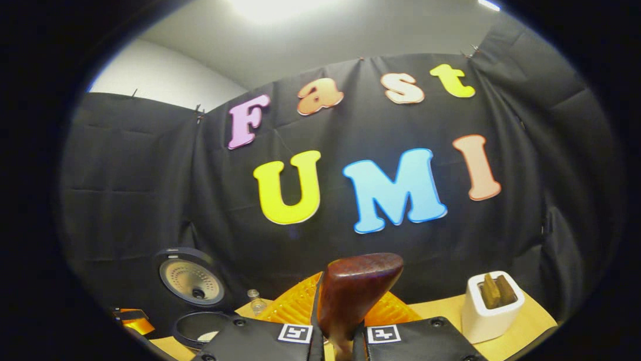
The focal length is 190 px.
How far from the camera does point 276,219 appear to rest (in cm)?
74.7

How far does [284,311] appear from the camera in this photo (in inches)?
3.06

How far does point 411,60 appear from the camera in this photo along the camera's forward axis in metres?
0.732

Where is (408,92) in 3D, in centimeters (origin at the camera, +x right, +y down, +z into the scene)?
(39.1, -47.4, 71.0)

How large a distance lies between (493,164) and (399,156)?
1.428 ft

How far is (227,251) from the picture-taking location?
80.6 centimetres

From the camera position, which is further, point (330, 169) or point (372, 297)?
point (330, 169)

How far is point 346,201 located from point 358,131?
32.1cm

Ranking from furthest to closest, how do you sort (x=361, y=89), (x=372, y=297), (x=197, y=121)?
(x=197, y=121) → (x=361, y=89) → (x=372, y=297)

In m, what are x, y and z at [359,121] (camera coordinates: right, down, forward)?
(0.156, -0.283, 0.738)

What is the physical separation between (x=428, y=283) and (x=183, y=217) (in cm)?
126.3

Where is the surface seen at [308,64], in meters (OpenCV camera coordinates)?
(-0.177, -1.470, 1.709)

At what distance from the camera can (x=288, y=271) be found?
711 millimetres

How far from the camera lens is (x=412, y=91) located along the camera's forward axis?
27.84 inches

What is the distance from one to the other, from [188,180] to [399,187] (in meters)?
1.129

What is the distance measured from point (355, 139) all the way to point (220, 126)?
798mm

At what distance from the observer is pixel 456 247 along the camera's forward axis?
526 mm

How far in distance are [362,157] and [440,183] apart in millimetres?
325

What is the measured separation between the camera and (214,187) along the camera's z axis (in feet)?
2.902

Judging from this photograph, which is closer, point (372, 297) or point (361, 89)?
point (372, 297)

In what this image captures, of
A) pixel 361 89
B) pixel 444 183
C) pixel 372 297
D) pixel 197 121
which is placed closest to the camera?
pixel 372 297

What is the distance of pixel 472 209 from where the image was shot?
0.534 m

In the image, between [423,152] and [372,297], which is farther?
[423,152]
